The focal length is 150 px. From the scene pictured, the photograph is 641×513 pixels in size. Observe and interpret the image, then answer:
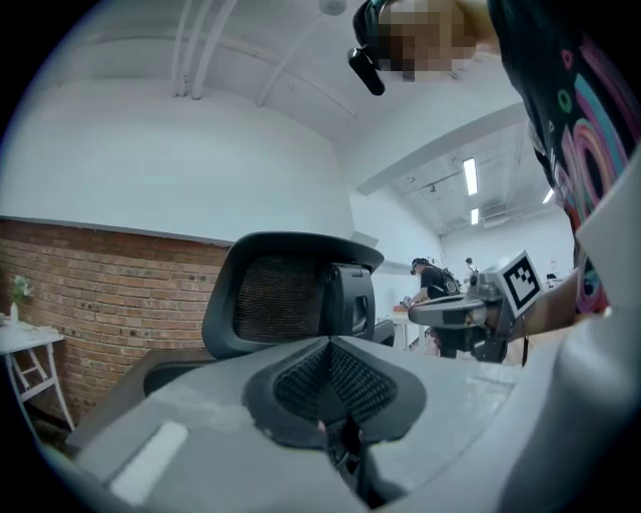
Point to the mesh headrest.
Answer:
[281,302]

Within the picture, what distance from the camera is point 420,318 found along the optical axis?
0.159m

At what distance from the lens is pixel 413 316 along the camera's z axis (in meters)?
0.167
